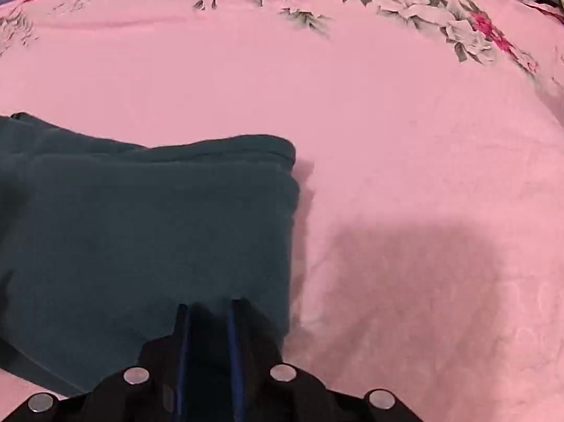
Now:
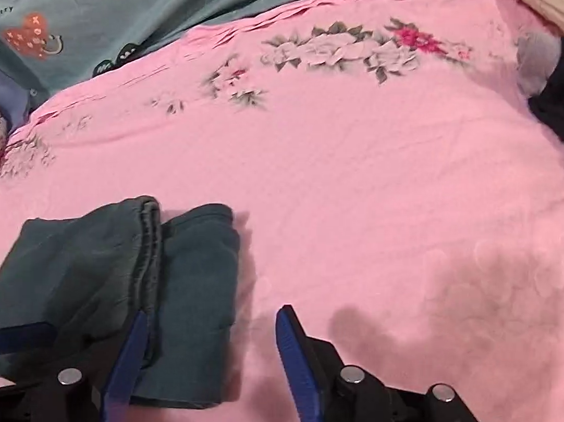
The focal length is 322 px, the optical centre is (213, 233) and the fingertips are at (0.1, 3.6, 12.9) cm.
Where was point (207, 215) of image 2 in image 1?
[266, 153]
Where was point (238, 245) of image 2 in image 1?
[297, 205]
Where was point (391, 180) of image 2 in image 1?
[476, 181]
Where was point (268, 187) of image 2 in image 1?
[335, 136]
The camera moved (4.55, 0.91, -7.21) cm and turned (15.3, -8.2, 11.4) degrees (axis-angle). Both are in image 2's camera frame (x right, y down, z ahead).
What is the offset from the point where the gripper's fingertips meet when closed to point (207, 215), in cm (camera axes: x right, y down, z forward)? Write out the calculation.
In image 1: (266, 153)
Lens distortion: small
Corrected for the turn = (266, 153) rotated by (-15.3, 8.2, -11.4) degrees = (304, 226)
Shift in x = 304 - 207 = 97 px
Pixels from centre = 304 - 213 = 91 px
Depth = (focal length × move right - pixels from centre × move ahead) / shift = (322 × 4.55 - 91 × (-7.21)) / 97 = (1465.1 - (-656.11)) / 97 = 2121.21 / 97 = 21.9 cm
Right of the camera = (x - centre x) × depth / focal length = (207 - 213) × 21.9 / 322 = -0.4 cm
Down from the camera = (y - centre y) × depth / focal length = (215 - 233) × 21.9 / 322 = -1.2 cm
From the fingertips = (right, down, depth) - fingertips = (-0.4, -1.2, 21.9) - (0.1, 3.6, 12.9) = (-0.5, -4.8, 9.0) cm
Between the fingers? no
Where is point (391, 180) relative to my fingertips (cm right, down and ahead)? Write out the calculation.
In image 1: (476, 181)
Lens distortion: too large to triangulate
Depth ≈ 20.0 cm
Right of the camera ≈ 12.6 cm
Down from the camera ≈ -3.8 cm
From the fingertips = (right, down, depth) - fingertips = (12.6, -3.8, 20.0) - (0.1, 3.6, 12.9) = (12.5, -7.4, 7.1) cm
Between the fingers? no
